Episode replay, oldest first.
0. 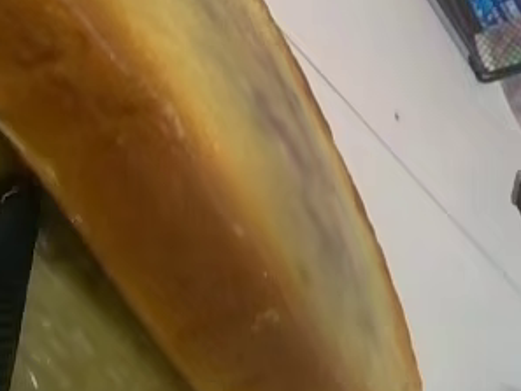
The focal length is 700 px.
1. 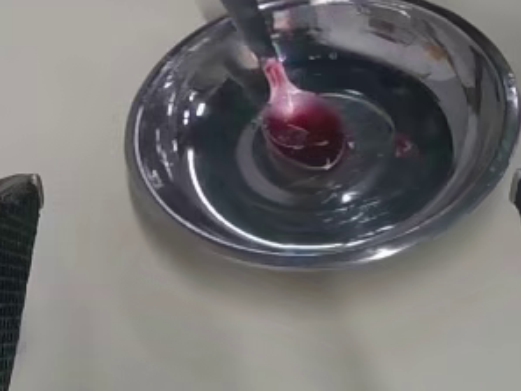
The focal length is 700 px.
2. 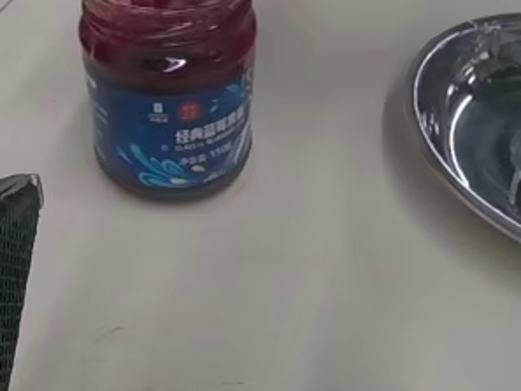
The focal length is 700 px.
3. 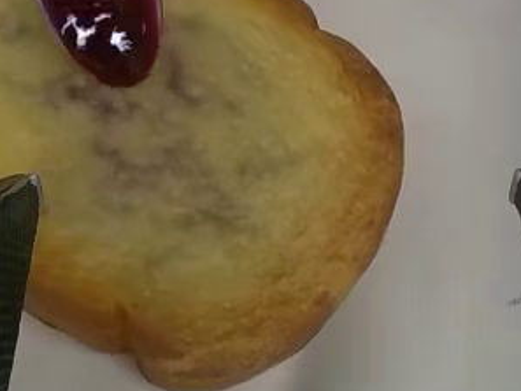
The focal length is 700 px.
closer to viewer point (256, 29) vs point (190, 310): point (190, 310)
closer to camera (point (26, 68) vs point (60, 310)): point (60, 310)
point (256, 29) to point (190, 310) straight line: 79 millimeters
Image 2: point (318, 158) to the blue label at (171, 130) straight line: 71 millimeters
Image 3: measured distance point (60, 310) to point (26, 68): 60 millimeters
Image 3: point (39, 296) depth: 140 millimeters
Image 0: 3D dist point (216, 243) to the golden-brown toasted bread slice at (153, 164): 15 millimeters
